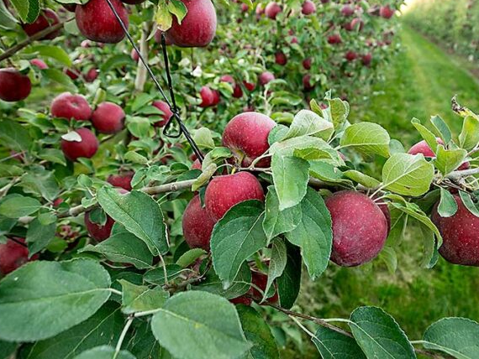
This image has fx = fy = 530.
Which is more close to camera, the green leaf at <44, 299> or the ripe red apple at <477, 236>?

The green leaf.

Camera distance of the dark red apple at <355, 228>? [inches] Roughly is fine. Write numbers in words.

Nineteen inches.

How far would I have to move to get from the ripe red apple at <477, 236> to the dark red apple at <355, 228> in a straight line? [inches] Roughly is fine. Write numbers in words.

Five inches.

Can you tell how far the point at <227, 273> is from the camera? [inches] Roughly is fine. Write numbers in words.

Seventeen inches.

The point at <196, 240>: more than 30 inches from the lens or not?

No.

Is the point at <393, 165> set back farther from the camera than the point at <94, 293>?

Yes.

